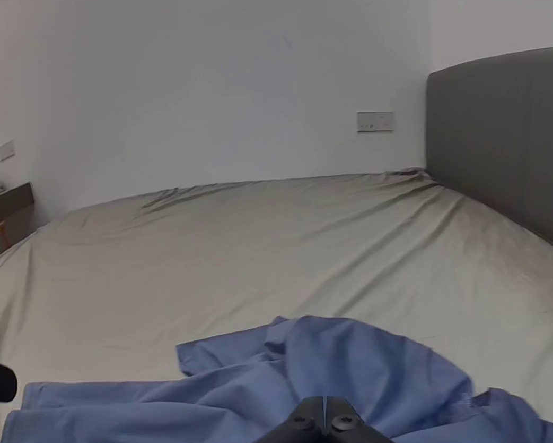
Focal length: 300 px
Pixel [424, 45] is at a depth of 117.4 cm.
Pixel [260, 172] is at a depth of 143.9 cm.
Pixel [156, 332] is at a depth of 42.4 cm.
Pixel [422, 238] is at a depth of 63.0 cm.
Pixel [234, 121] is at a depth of 137.4 cm.
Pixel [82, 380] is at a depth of 33.2 cm.
